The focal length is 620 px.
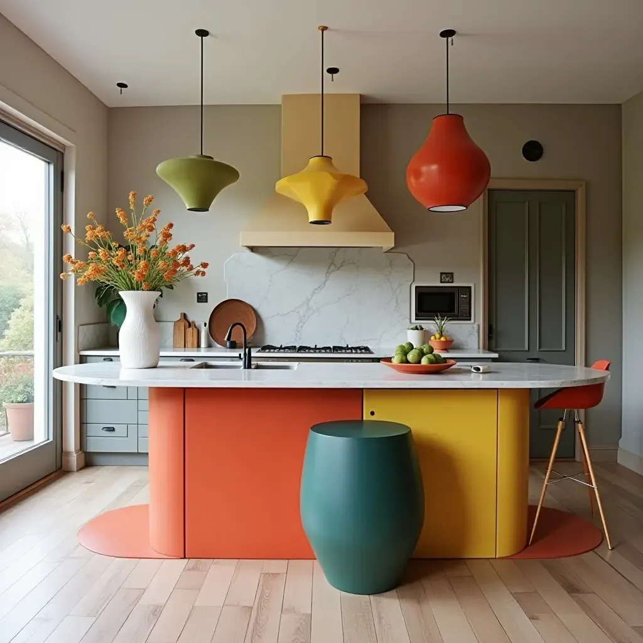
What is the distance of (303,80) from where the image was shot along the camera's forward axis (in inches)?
168

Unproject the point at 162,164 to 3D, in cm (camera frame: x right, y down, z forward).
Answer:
(-78, -77, 305)

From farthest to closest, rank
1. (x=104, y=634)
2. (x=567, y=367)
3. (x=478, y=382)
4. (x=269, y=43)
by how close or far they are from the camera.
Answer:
(x=269, y=43), (x=567, y=367), (x=478, y=382), (x=104, y=634)

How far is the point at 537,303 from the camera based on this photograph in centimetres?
480

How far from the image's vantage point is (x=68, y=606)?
7.48 feet

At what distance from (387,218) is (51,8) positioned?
2.61 meters

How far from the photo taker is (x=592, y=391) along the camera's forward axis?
2.90 metres

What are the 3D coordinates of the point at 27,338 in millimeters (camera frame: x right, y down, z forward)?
(-1795, 102, 3797)

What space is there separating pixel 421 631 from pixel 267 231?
2.84 metres

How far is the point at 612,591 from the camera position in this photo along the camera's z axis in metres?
2.42

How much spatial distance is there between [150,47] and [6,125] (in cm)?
96

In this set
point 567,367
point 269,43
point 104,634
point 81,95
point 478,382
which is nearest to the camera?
point 104,634

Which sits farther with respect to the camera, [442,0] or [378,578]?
[442,0]

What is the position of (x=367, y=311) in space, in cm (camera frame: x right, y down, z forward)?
(36, -8, 484)

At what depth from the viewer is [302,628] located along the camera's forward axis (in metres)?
2.13

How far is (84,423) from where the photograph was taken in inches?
172

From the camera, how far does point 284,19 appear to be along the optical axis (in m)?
3.38

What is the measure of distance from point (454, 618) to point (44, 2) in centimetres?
345

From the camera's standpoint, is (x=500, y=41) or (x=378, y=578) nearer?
(x=378, y=578)

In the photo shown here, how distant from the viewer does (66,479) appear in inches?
160

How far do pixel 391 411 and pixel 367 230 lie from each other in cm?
193

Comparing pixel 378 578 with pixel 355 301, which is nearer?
pixel 378 578

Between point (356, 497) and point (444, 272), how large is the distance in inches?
111
